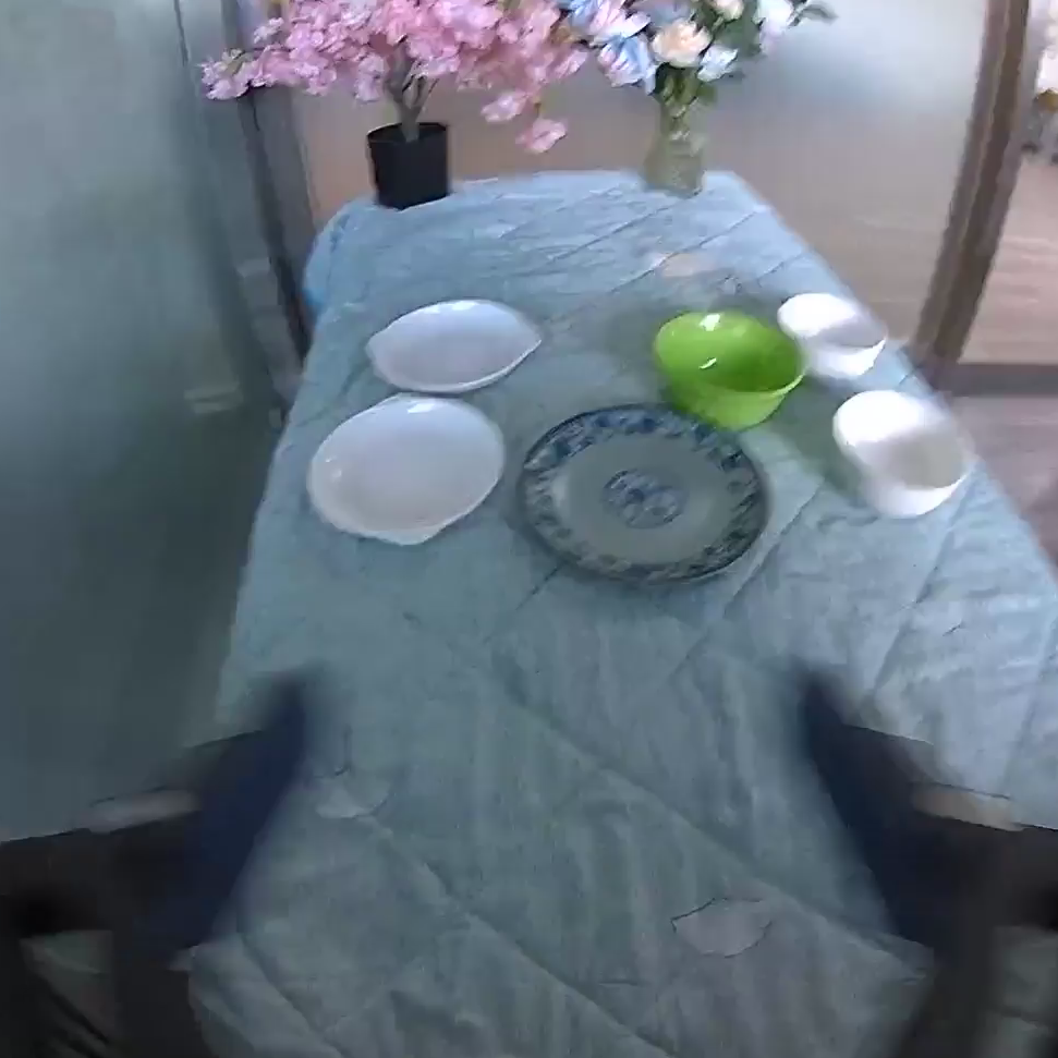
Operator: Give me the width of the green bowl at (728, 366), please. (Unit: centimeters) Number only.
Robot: 12.3
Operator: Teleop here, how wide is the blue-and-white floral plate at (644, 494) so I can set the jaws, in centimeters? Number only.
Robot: 18.3
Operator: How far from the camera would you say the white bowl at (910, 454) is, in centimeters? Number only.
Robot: 51.0
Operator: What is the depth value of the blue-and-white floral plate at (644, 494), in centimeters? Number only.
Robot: 49.0
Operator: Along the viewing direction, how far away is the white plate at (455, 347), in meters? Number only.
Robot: 0.634
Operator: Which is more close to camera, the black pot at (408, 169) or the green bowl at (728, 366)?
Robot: green bowl
